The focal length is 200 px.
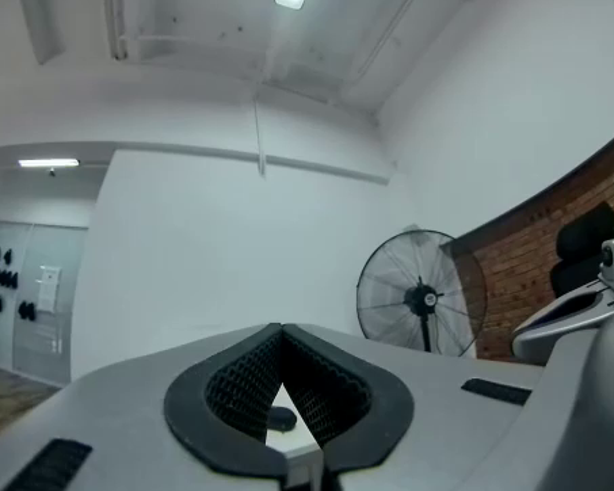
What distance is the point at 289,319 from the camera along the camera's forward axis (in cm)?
107.7

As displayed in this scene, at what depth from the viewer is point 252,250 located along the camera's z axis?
3.665 ft

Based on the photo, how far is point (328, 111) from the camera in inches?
72.66

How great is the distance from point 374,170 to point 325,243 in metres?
0.937

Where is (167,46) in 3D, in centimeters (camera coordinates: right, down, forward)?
(-126.9, -189.4, 113.4)

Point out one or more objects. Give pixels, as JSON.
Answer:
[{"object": "glasses case", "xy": [281, 417]}]

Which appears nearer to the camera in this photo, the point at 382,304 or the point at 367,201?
the point at 382,304

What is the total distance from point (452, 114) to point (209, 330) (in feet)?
7.706

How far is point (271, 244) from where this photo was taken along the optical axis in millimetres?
1178

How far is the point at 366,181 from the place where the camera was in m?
1.781

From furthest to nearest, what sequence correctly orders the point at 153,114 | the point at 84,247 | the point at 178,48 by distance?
the point at 178,48, the point at 153,114, the point at 84,247

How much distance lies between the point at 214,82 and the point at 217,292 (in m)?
1.799

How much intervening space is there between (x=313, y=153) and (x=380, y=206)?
725mm

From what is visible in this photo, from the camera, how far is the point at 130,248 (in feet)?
2.669

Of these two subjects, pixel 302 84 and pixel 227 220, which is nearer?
pixel 227 220

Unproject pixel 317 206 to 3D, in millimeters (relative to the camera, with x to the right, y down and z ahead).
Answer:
(80, -271, 1431)

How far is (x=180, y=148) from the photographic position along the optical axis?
107.6 centimetres

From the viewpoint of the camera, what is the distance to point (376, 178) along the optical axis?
5.875 ft
